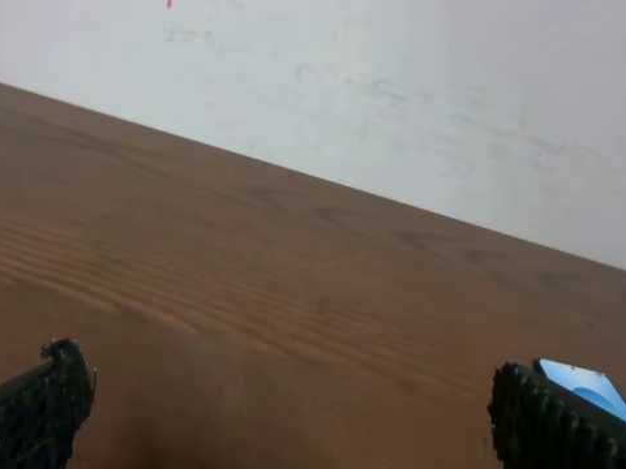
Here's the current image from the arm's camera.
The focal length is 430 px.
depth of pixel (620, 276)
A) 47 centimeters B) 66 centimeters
B
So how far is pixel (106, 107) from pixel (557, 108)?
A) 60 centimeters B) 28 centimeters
A
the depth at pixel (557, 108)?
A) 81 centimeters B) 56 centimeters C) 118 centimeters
B
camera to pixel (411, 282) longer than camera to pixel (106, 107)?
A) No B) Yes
A
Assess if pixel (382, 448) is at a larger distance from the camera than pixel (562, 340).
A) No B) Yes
A
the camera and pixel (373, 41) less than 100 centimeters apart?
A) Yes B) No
A
